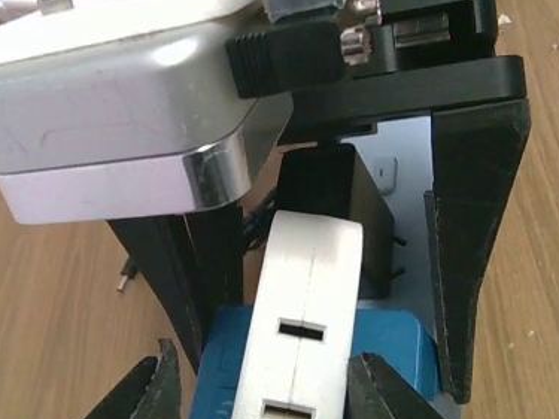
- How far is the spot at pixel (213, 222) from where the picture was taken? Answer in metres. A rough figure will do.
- ~0.17 m
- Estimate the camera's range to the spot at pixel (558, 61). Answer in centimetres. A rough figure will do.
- ~25 cm
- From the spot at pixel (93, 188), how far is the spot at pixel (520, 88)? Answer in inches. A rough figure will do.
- ~3 in
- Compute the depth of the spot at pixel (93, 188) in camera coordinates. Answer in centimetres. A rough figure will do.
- ~8 cm
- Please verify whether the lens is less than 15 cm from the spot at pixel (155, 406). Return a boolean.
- true
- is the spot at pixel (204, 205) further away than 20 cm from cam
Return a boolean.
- false
